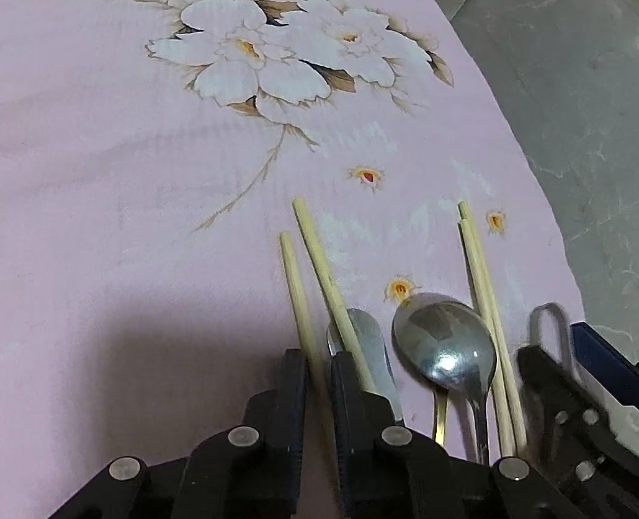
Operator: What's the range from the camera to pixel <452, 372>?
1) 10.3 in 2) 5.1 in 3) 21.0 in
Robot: 2
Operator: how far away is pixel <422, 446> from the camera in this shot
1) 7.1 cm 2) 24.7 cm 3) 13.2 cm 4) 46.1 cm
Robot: 1
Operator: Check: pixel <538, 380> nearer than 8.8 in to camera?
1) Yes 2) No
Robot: 1
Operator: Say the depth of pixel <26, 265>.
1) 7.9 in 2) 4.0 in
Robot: 2
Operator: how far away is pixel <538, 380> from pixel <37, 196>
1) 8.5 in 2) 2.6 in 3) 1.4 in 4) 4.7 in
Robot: 1
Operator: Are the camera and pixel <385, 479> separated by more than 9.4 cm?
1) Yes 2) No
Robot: 2
